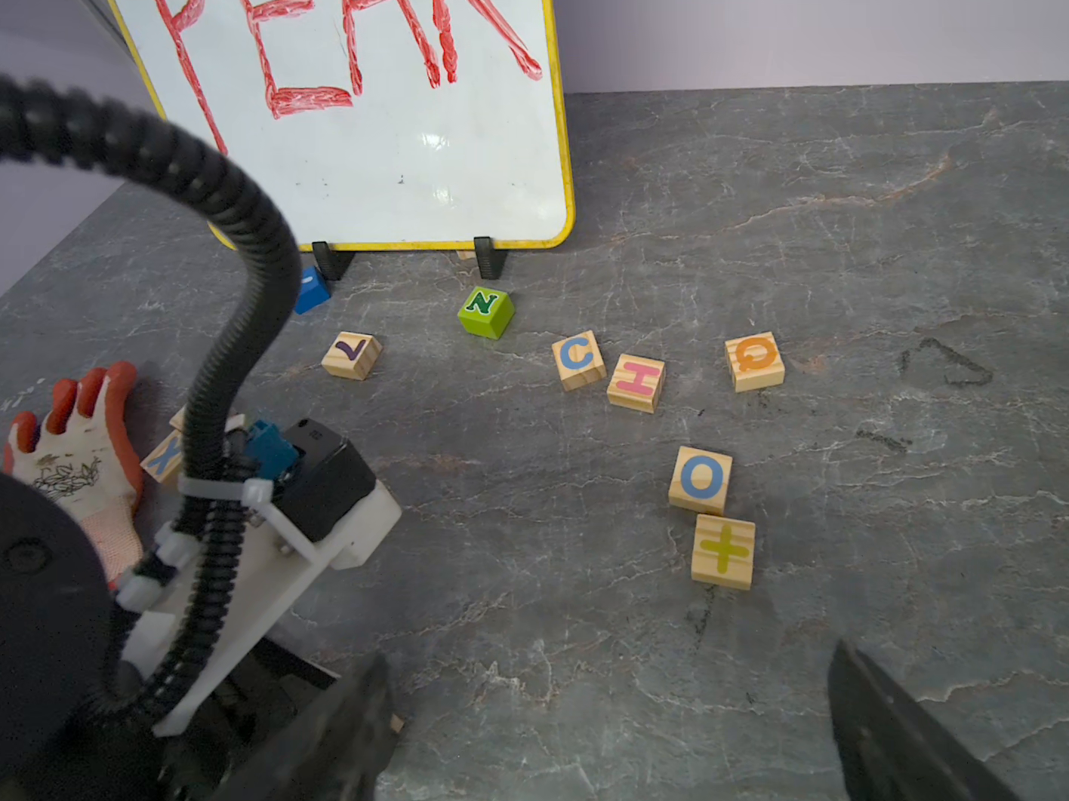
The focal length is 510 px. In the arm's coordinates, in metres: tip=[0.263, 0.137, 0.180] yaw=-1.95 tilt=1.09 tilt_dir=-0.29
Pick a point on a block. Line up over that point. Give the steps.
Block: pixel (722, 563)
Where the gripper would land: (673, 746)
Offset right in the image ≈ 0.031 m
Offset up in the image ≈ 0.071 m
Image right, in the arm's axes = (cos(yaw), sin(yaw)) = (cos(-1.95), sin(-1.95)) = (-0.370, -0.929)
Image up, in the arm's axes = (-sin(yaw), cos(yaw)) = (0.929, -0.370)
Move = offset right × image right + offset up × image up = 0.031 × (-0.370, -0.929) + 0.071 × (0.929, -0.370) = (0.054, -0.055) m
Target = tip + move = (0.263, 0.137) + (0.054, -0.055) = (0.317, 0.082) m
Distance to move = √(0.054² + (-0.055)²) = 0.077 m
Lined up already (within 0.02 m)? 0.077 ≥ 0.02, so no
